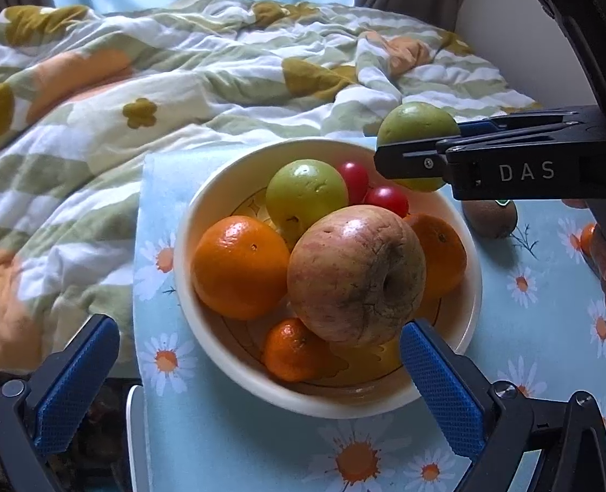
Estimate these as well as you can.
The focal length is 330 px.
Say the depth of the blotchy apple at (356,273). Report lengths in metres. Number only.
0.137
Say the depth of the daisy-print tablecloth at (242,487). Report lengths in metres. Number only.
0.150
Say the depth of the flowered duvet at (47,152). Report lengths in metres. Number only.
0.433
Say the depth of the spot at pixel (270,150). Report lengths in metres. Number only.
0.241
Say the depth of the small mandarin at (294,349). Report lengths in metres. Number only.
0.166
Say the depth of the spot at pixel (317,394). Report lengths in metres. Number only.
0.168
